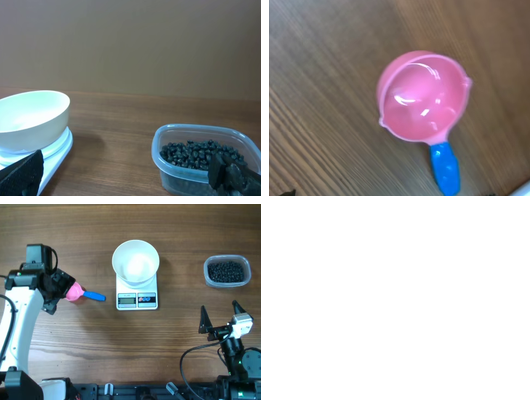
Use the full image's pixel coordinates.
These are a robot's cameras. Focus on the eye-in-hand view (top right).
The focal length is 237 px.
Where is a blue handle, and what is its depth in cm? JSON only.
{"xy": [445, 170], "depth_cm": 22.8}
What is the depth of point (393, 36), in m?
0.205
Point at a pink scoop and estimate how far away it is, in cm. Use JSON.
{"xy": [422, 98], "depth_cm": 21.5}
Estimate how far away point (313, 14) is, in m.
0.189
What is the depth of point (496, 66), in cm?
23.2
